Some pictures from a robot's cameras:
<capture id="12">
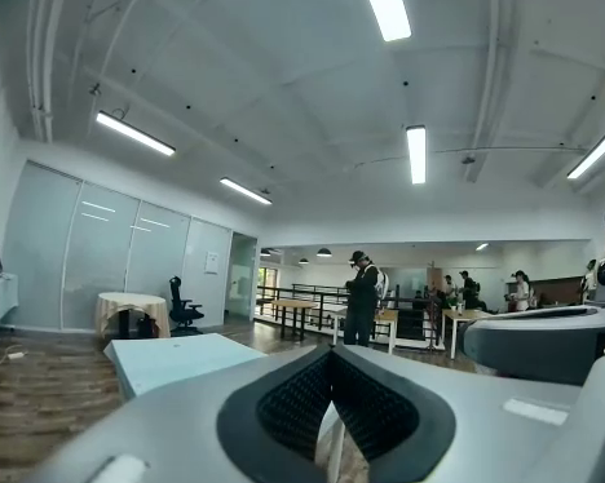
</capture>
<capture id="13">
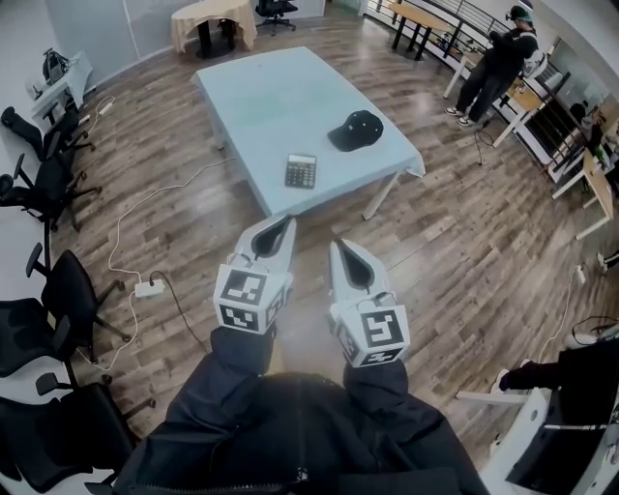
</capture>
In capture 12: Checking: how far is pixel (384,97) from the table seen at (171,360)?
3.40 metres.

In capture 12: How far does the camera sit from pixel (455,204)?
3.17 metres.

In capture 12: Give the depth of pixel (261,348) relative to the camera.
3.09 metres.

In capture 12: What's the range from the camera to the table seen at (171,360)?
0.86 metres.

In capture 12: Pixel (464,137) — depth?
2.30 metres.

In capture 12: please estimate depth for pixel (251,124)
3.08 metres.

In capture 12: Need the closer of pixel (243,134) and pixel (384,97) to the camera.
Pixel (384,97).

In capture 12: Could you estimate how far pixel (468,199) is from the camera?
3.04 metres.

